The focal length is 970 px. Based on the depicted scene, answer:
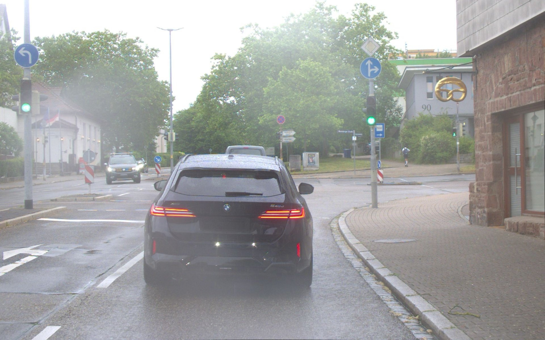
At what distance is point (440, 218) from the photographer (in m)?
21.4

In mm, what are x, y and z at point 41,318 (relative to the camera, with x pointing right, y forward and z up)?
(-2088, 8879, -1381)

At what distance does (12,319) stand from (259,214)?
2638 mm

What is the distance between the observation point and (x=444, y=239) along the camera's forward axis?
51.7 feet

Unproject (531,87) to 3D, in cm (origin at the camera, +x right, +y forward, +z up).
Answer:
(419, 1564, 126)

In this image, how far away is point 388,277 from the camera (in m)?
11.8

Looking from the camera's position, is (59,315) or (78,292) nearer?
(59,315)

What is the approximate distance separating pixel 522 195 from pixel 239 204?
8.82 meters

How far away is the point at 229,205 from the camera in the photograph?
389 inches

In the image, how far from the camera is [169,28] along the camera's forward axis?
68310mm

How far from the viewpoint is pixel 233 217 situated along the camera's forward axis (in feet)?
32.5

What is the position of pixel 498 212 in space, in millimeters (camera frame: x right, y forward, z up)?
(4105, 17541, -814)

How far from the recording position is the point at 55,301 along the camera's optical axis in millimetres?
9826

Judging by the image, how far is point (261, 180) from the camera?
1003 centimetres

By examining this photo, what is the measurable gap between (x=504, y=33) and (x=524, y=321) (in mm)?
8774

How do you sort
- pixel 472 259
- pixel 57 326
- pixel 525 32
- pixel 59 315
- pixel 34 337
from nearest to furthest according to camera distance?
pixel 34 337
pixel 57 326
pixel 59 315
pixel 472 259
pixel 525 32

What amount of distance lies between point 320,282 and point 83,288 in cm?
242

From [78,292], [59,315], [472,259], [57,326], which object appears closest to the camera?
[57,326]

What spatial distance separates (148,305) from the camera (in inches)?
388

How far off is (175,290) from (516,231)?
805cm

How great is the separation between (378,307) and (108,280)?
274cm

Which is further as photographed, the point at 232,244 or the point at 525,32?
the point at 525,32

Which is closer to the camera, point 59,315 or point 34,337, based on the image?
point 34,337
